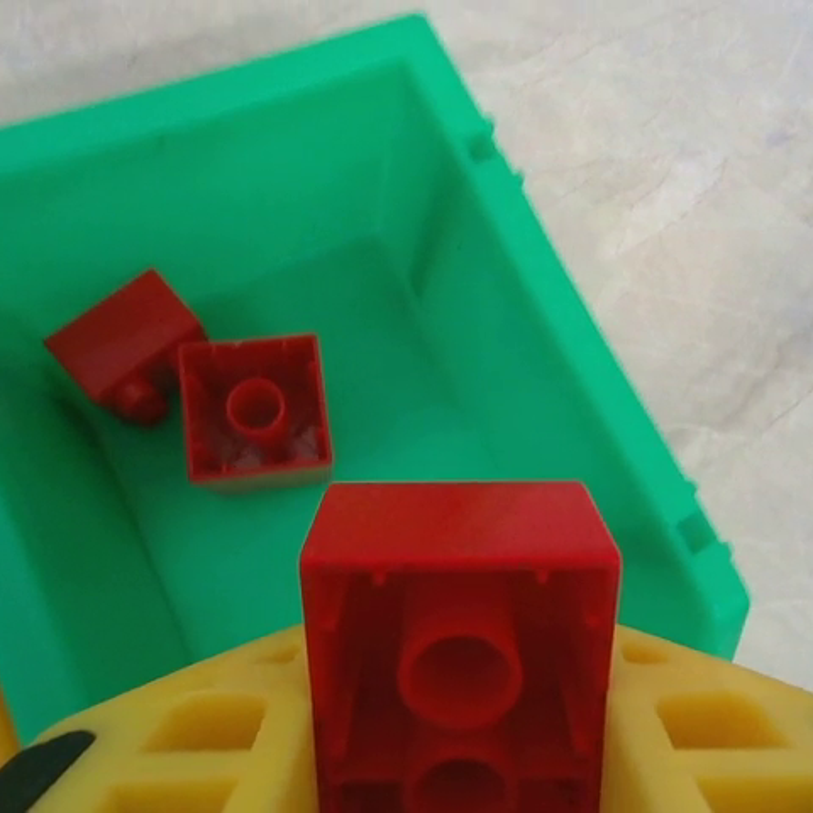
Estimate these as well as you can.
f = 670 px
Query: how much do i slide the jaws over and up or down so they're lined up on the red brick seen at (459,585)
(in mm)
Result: 0 mm to the left; 27 mm up
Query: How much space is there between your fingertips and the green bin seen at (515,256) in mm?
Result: Around 80 mm
